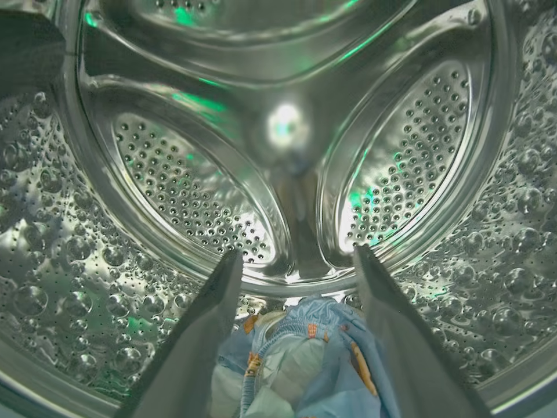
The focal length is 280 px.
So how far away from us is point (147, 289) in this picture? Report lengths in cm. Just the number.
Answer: 35.6
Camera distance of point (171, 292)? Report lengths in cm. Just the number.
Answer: 38.6
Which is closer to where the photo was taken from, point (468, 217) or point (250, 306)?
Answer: point (468, 217)
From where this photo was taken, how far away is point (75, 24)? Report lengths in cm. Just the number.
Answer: 31.4
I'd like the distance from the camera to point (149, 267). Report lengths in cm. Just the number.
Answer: 38.5
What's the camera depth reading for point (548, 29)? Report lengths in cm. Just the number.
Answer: 24.4
